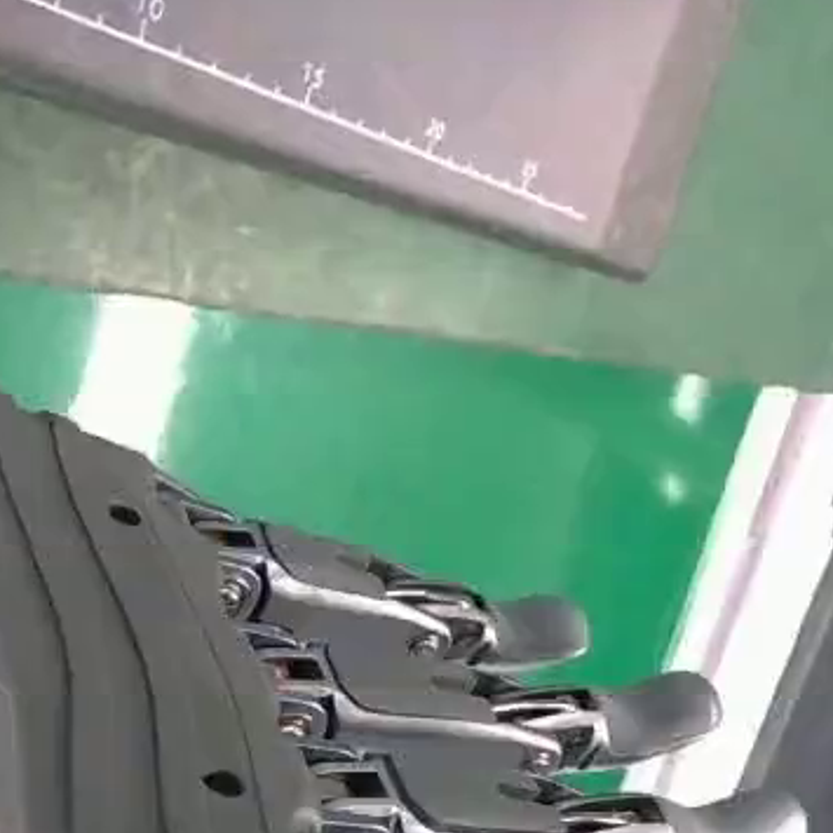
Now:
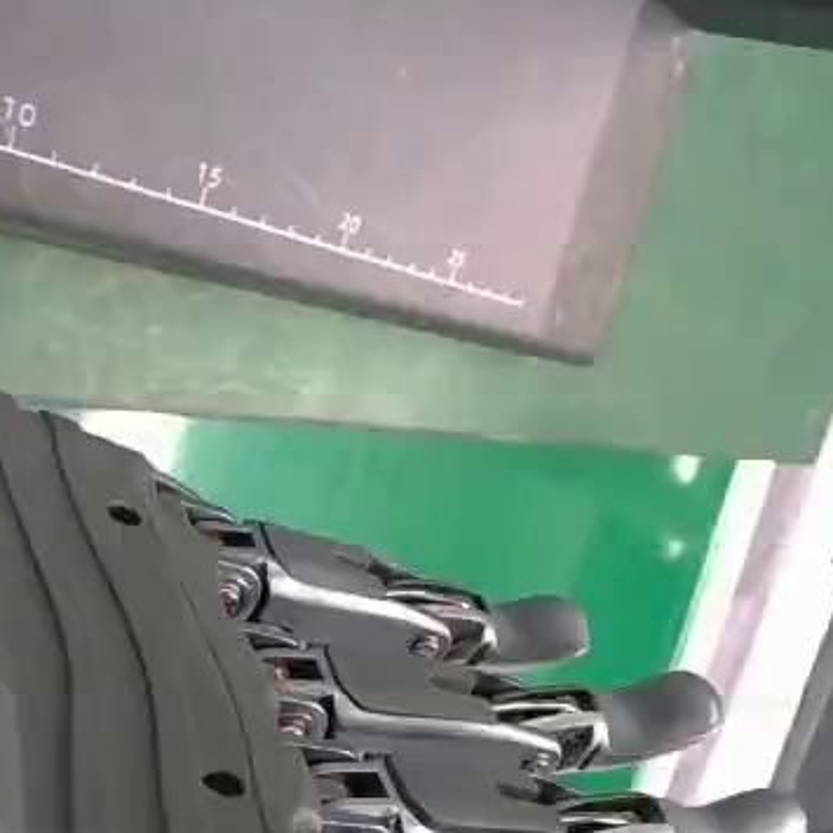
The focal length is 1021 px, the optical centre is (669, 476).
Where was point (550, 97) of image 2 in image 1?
[620, 13]
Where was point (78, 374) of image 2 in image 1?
[177, 271]
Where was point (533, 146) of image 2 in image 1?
[603, 62]
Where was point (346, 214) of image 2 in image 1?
[432, 120]
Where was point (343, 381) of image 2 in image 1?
[415, 289]
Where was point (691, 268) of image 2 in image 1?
[733, 193]
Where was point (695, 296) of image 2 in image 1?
[736, 222]
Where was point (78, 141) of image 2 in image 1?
[200, 36]
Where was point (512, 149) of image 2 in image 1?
[584, 63]
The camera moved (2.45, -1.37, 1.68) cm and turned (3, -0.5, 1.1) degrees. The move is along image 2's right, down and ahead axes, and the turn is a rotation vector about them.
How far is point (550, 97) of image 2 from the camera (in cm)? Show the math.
In image 1: (620, 13)
Lens distortion: small
With the camera's turn undone = (620, 13) rotated by (-3, 0.5, -1.1) degrees = (622, 77)
Shift in x = 622 − 550 = 72 px
Pixels from centre = 622 − 669 = -47 px
Depth = (focal length × move right − pixels from centre × move ahead) / shift = (1021 × 2.45 − (-47) × 1.68) / 72 = (2501.45 − (-78.96)) / 72 = 2580.41 / 72 = 35.8 cm
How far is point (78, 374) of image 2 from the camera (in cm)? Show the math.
In image 1: (177, 271)
Lens distortion: small
With the camera's turn undone = (177, 271) rotated by (-3, 0.5, -1.1) degrees = (189, 336)
Shift in x = 189 − 78 = 111 px
Pixels from centre = 189 − 669 = -480 px
Depth = (focal length × move right − pixels from centre × move ahead) / shift = (1021 × 2.45 − (-480) × 1.68) / 111 = (2501.45 − (-806.4)) / 111 = 3307.85 / 111 = 29.8 cm
